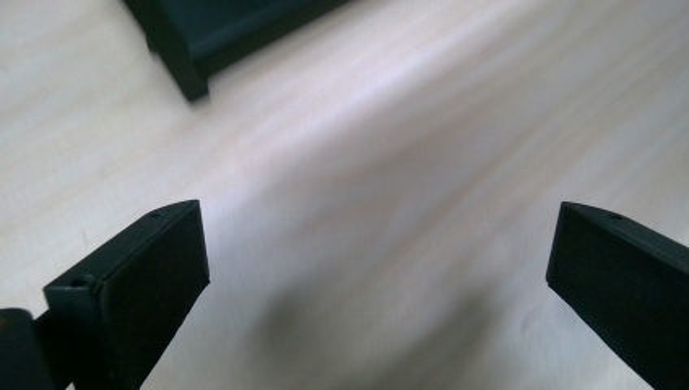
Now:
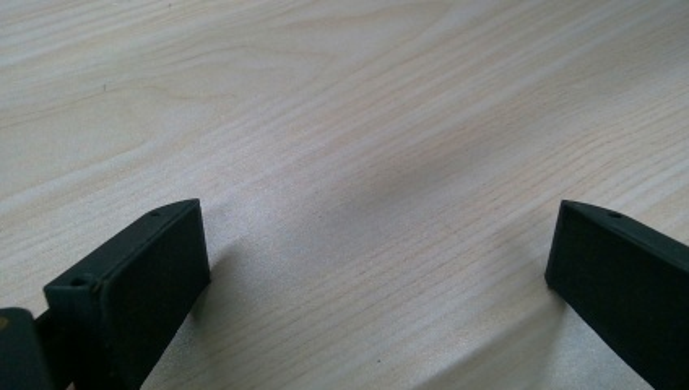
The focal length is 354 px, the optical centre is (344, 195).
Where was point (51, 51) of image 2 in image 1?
out of view
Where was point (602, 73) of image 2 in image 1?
hidden
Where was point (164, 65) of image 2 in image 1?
hidden
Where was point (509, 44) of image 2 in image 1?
[464, 240]
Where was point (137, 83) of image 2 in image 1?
hidden
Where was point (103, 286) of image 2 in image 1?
on the gripper
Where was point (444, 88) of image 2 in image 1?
[396, 317]
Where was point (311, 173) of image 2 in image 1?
out of view
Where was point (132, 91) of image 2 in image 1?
hidden
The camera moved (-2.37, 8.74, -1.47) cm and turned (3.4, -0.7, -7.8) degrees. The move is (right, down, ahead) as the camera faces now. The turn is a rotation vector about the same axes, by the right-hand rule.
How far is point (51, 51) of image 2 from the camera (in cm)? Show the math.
Match in image 1: out of view, so can't triangulate
Estimated depth ~ 13.6 cm
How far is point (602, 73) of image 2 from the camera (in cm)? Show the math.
Match in image 1: hidden, so can't triangulate
Estimated depth ~ 13.0 cm
